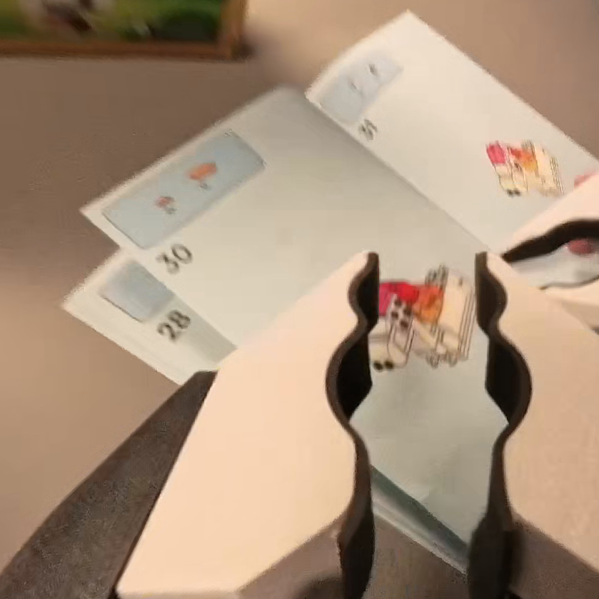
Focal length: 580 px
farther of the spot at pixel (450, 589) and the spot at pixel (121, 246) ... the spot at pixel (121, 246)
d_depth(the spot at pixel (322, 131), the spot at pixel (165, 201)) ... 3.8 centimeters
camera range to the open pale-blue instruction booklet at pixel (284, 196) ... 24.0 centimeters
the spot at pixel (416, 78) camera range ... 30.0 centimeters
